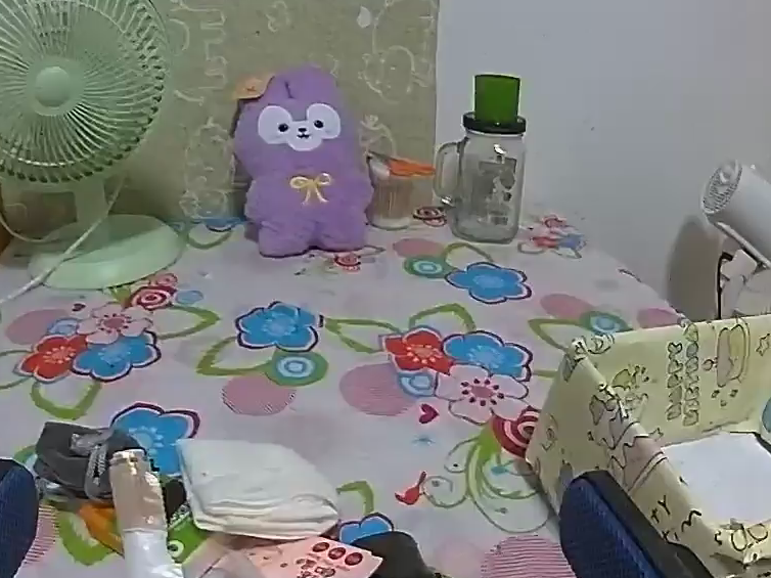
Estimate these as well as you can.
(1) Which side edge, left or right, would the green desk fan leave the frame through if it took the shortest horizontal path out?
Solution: left
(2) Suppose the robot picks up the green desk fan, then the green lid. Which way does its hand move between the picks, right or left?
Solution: right
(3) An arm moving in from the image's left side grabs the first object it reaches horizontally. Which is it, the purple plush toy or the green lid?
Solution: the purple plush toy
